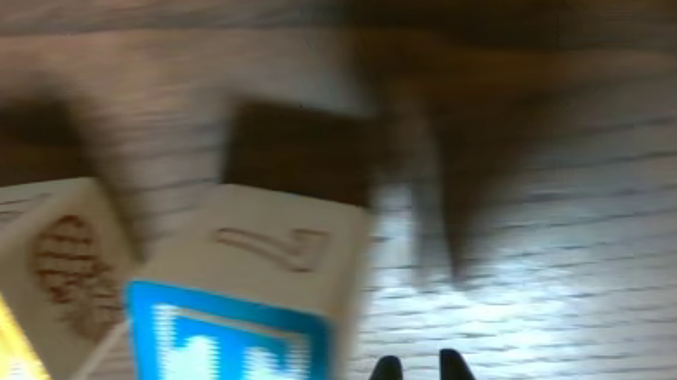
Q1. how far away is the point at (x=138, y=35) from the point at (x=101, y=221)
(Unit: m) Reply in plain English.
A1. The straight-line distance between the point at (x=101, y=221) and the point at (x=138, y=35) is 0.037 metres.

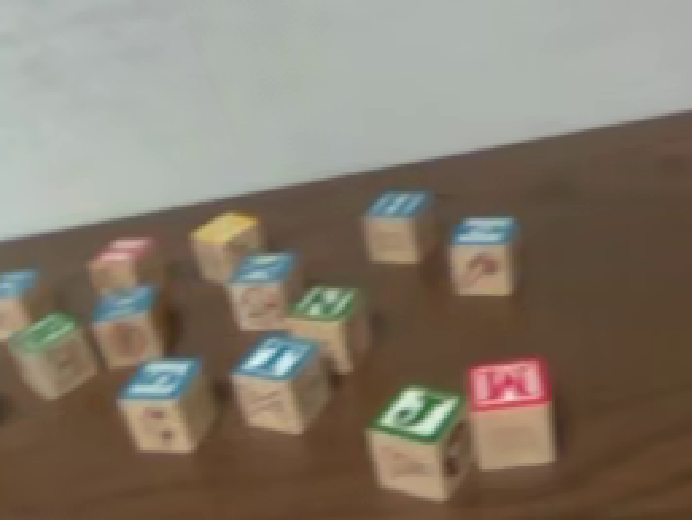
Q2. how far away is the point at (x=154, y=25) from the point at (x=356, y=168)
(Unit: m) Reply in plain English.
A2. The straight-line distance between the point at (x=356, y=168) and the point at (x=154, y=25) is 0.167 metres.

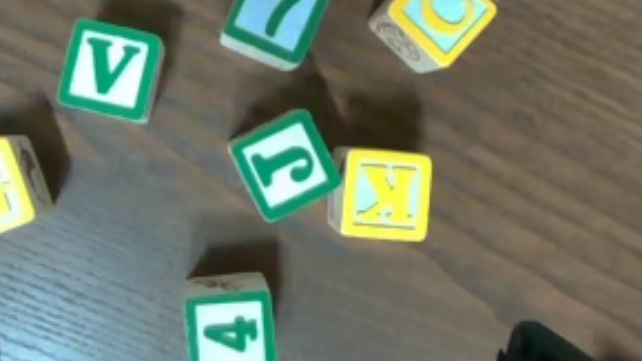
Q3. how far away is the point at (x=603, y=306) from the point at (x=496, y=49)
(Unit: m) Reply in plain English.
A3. The straight-line distance between the point at (x=496, y=49) and the point at (x=603, y=306) is 0.111 metres.

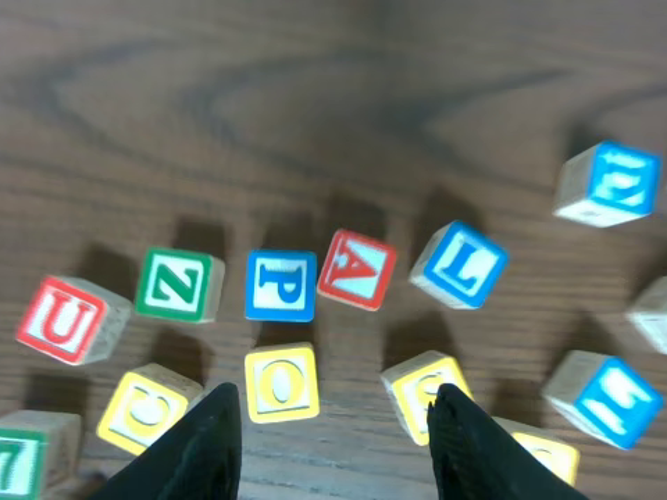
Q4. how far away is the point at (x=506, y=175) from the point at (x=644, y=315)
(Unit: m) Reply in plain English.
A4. The straight-line distance between the point at (x=644, y=315) and the point at (x=506, y=175) is 0.098 metres.

